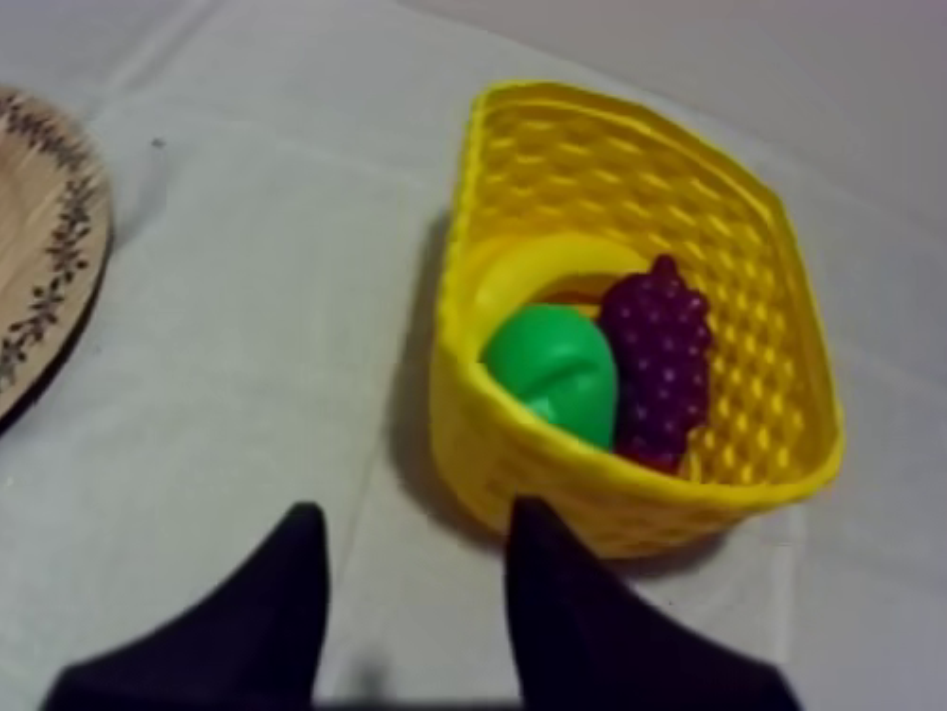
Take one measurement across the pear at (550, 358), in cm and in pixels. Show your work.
Real size: about 6.2 cm
Edges: (501, 325), (617, 403)
Apparent size = sqrt((617 - 501)^2 + (403 - 325)^2) = 140 px
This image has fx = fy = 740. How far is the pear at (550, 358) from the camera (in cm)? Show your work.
Distance from the camera = focal length * real size / apparent size = 740 * 6.2 / 140 = 32.8 cm
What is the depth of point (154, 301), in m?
0.340
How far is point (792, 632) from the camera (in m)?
0.330
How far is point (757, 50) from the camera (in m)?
0.535
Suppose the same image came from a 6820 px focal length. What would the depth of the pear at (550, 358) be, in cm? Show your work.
Distance from the camera = focal length * real size / apparent size = 6820 * 6.2 / 140 = 302.0 cm
